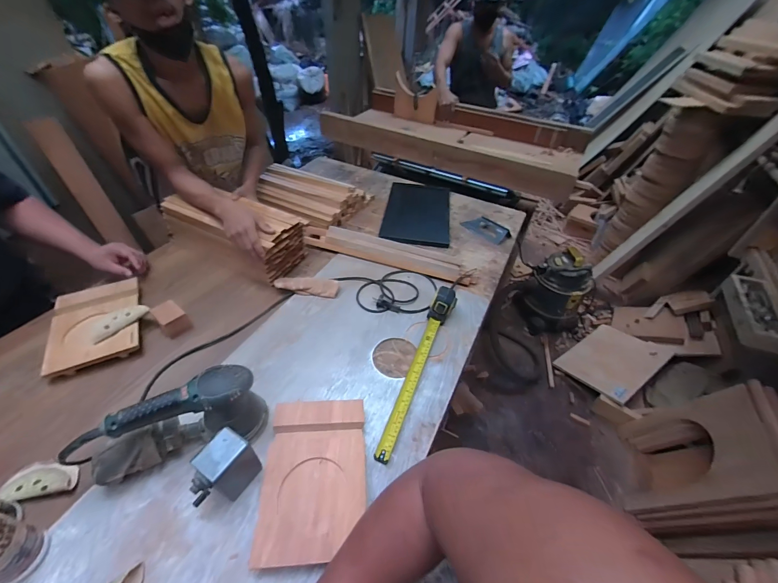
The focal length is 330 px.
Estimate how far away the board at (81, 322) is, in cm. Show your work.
Opposite edges: (137, 278), (41, 376)
True size ~ 32.0 cm
Size in pixels = sqrt((137 - 41)**2 + (376 - 278)**2) = 137 px
Depth = focal length * true size / size in pixels = 330 * 32.0 / 137 = 77.1 cm
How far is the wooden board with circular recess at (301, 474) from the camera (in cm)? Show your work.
Opposite edges: (328, 400), (303, 565)
True size ~ 29.3 cm
Size in pixels = sqrt((328 - 303)**2 + (565 - 400)**2) = 167 px
Depth = focal length * true size / size in pixels = 330 * 29.3 / 167 = 57.9 cm
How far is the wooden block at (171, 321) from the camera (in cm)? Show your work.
Opposite edges: (161, 303), (182, 334)
True size ~ 8.9 cm
Size in pixels = sqrt((182 - 161)**2 + (334 - 303)**2) = 37 px
Depth = focal length * true size / size in pixels = 330 * 8.9 / 37 = 79.4 cm
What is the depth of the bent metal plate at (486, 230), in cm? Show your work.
Opposite edges: (461, 223), (511, 235)
True size ~ 18.3 cm
Size in pixels = sqrt((511 - 461)**2 + (235 - 223)**2) = 51 px
Depth = focal length * true size / size in pixels = 330 * 18.3 / 51 = 118.4 cm
